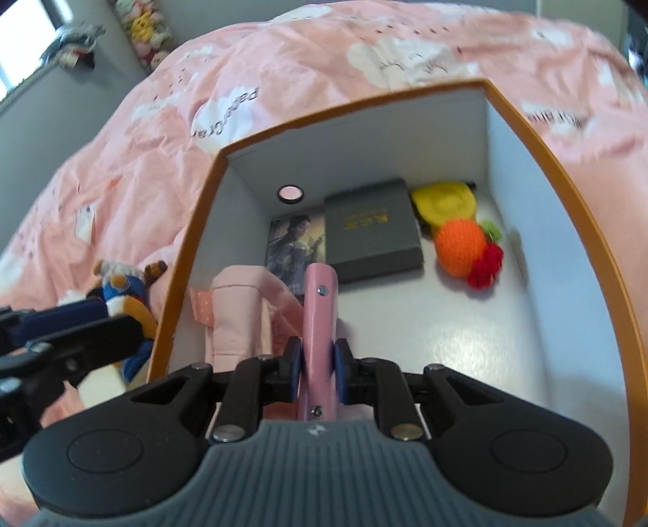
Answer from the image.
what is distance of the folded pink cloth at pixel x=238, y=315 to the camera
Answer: Along the camera's viewing axis, the folded pink cloth at pixel x=238, y=315 is 6.4 in out.
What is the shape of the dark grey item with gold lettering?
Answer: A flat rectangular block
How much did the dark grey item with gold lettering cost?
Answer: Can't tell from the photo
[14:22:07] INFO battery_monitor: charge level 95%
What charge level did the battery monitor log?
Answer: 95%
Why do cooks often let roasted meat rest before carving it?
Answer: Resting helps the meat keep more of its juices when it is cut.
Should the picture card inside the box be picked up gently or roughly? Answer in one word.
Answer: Gently
